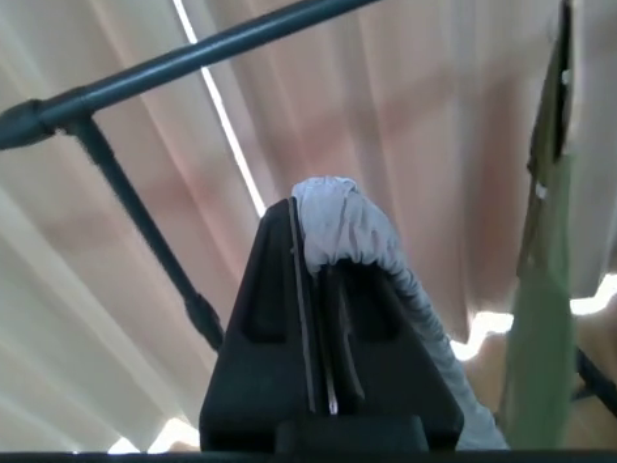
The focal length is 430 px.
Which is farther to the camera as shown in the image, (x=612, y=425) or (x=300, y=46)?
(x=612, y=425)

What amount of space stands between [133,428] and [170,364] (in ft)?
0.950

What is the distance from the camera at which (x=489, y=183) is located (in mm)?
815

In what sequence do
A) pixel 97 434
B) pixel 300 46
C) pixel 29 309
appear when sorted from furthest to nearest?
1. pixel 97 434
2. pixel 29 309
3. pixel 300 46

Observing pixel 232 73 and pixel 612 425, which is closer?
pixel 232 73

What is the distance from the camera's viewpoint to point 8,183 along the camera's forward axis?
1.975 ft

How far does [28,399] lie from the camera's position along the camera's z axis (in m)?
0.925

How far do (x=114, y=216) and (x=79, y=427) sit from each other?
68.1cm

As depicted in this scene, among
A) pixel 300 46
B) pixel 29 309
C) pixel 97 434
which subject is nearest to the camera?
pixel 300 46

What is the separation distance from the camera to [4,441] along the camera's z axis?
101.4 cm

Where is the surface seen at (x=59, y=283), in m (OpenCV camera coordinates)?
(-0.453, 0.094, 0.737)

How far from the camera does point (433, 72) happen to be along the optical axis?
641 millimetres

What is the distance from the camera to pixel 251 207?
709 millimetres

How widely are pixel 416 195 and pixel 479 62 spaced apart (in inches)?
9.34

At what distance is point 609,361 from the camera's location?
3.574 ft

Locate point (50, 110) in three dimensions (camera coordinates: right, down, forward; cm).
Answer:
(-20.8, -9.8, 32.6)

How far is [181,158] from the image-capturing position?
624mm

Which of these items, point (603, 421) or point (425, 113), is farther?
point (603, 421)

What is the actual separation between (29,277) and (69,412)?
0.449 metres

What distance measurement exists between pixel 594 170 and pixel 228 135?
0.684m

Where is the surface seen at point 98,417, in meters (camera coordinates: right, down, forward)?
(-0.519, 0.463, 1.009)

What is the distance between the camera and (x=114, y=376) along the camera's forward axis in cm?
92.3

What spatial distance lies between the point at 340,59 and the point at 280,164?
0.576 ft
